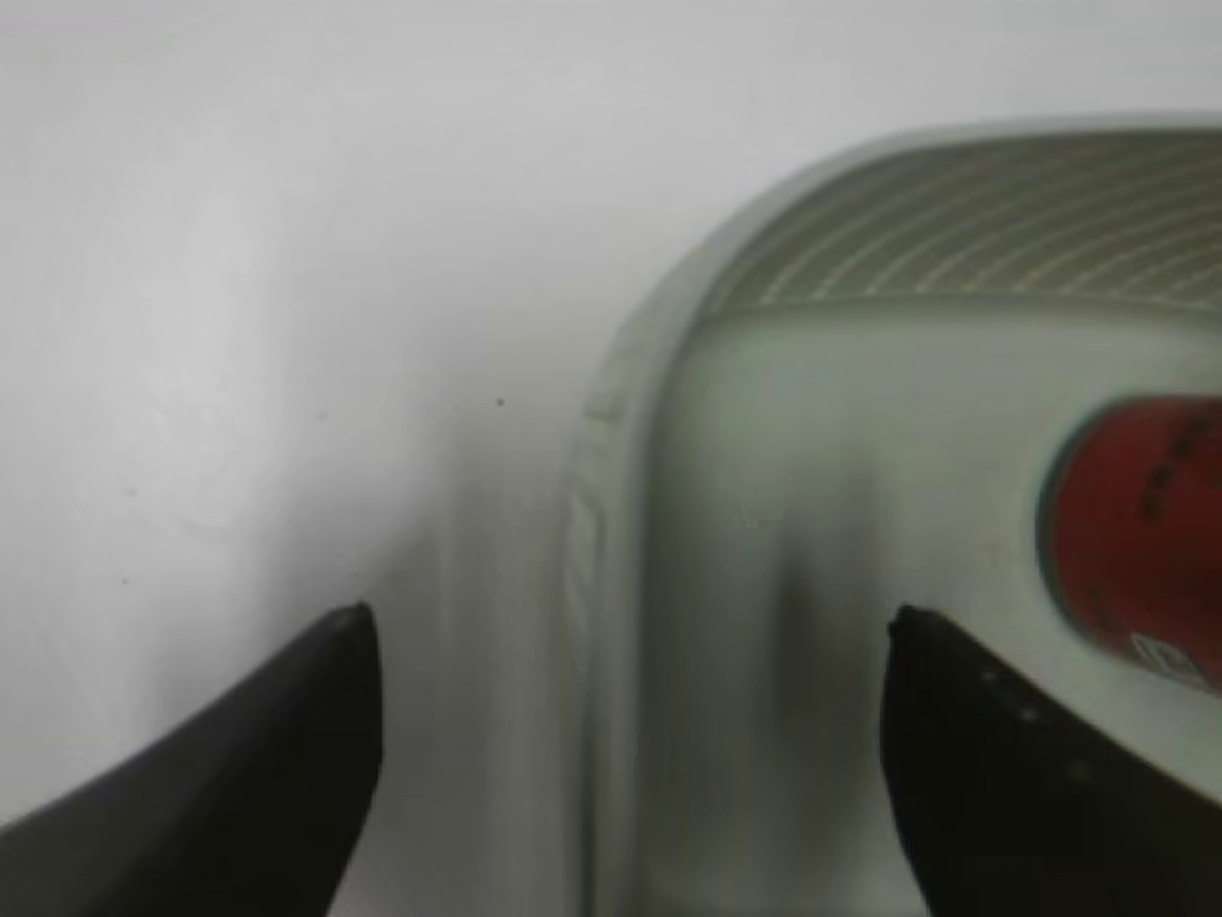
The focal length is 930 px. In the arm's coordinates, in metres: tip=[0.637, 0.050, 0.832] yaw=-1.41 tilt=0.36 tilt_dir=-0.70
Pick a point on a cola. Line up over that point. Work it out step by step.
Cola: at (1138, 535)
Spot straight below the gripper: (544, 564)
Error right in the picture ≈ 0.103 m
Error up in the picture ≈ 0.008 m
Picture right, in the arm's axes = (cos(yaw), sin(yaw)) = (cos(-1.41), sin(-1.41)) = (0.160, -0.987)
Picture up, in the arm's axes = (-sin(yaw), cos(yaw)) = (0.987, 0.160)
Move = error right * picture right + error up * picture up = 0.103 * (0.160, -0.987) + 0.008 * (0.987, 0.160) = (0.024, -0.100) m
Target = tip + move = (0.637, 0.050) + (0.024, -0.100) = (0.661, -0.050) m
Distance to move = sqrt(0.024^2 + (-0.100)^2) = 0.103 m
Lined up already (within 0.02 m)? 0.103 >= 0.02, so no
